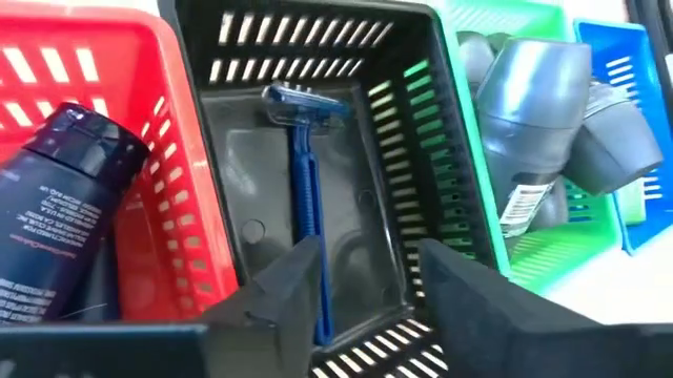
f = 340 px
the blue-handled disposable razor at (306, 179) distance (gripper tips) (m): 0.063
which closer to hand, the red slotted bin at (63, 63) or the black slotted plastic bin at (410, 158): black slotted plastic bin
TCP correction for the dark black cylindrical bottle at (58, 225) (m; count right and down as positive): -0.088, -0.015
